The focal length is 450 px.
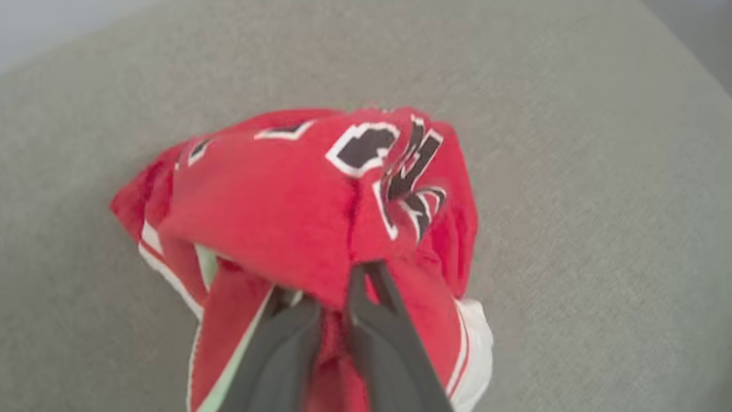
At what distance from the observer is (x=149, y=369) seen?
0.799 ft

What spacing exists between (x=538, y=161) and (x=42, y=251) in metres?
0.345

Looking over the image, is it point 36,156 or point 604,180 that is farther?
point 604,180

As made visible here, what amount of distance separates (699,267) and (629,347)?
0.112 meters

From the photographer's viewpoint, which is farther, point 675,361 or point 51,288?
point 675,361

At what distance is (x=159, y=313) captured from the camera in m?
0.254

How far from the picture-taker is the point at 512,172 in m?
0.351

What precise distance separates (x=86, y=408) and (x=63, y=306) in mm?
56

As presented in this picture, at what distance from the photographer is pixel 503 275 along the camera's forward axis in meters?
0.325

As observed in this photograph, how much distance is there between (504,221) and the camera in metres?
0.339

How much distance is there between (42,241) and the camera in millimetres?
251

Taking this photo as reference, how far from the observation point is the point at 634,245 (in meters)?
0.376

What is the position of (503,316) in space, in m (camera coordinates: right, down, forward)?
(0.092, 0.074, 0.316)

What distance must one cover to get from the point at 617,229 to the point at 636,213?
0.092 ft

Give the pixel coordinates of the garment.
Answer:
(305, 183)

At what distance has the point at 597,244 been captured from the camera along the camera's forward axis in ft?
1.194

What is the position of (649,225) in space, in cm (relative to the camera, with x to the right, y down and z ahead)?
(23.8, 1.6, 38.7)
